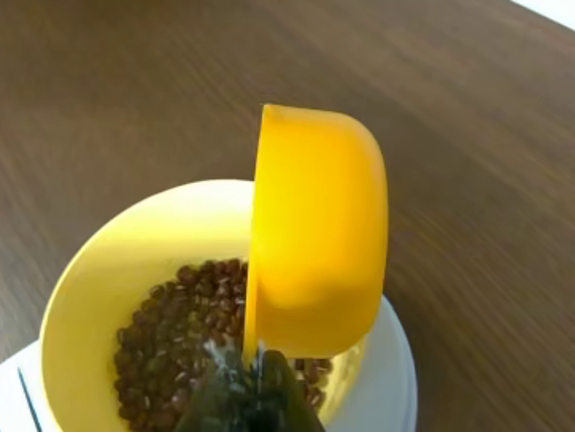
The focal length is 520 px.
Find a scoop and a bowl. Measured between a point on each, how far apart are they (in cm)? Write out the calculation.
Scoop: pixel (320, 226), depth ≈ 11.1 cm
Bowl: pixel (97, 297), depth ≈ 21.8 cm
Difference across the image ≈ 9.0 cm
Depth difference = 21.8 − 11.1 = 10.7 cm
Distance = √(difference across the image² + depth difference²) = √(9.0² + 10.7²) = 14.0 cm
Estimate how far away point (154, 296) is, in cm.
23.8
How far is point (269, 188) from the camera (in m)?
0.11
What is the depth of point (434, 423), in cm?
22.8
